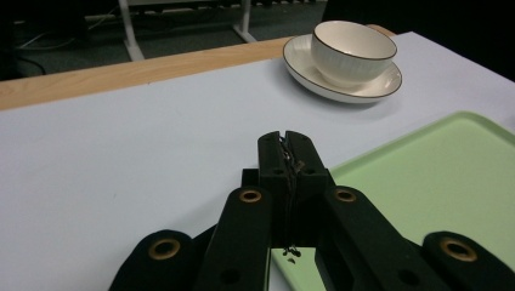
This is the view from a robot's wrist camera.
Ignore everything else; how wide is the cream bowl near (337, 57) (cm)? Leave out the unit.

11.1

Could you figure out which of the cream bowl near (337, 57) and the matching saucer near (366, 89) is farther away?

matching saucer

need distance the matching saucer near (366, 89) to the cream bowl near (337, 57)
Measure in cm. Leave out the unit.

8.4

